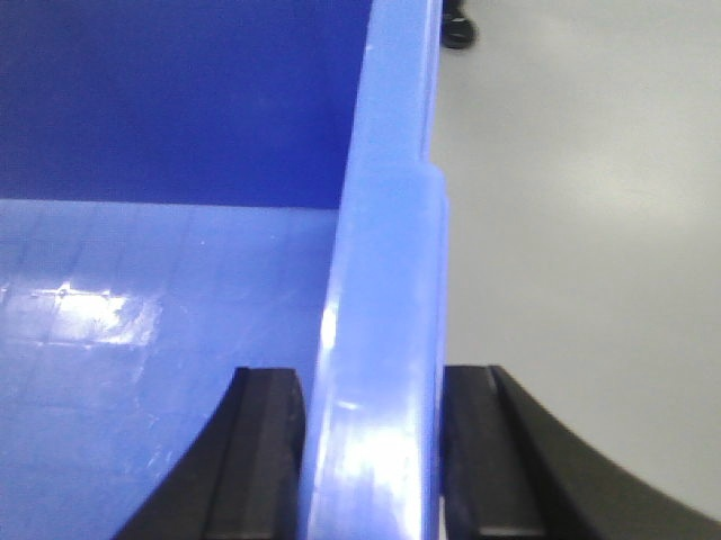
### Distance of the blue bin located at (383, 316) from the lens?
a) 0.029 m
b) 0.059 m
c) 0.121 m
c)

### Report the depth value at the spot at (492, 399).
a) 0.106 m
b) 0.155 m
a)

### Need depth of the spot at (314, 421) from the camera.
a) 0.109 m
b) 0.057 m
a)

